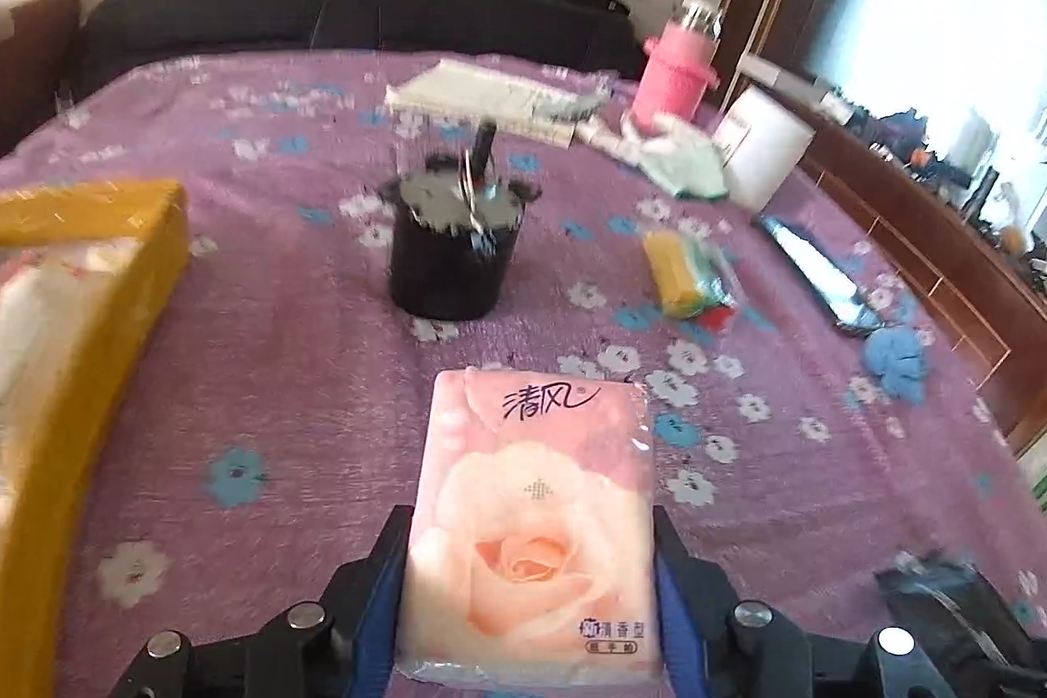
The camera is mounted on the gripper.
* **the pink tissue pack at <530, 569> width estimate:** 5.3 cm
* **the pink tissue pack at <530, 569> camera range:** 9.9 cm
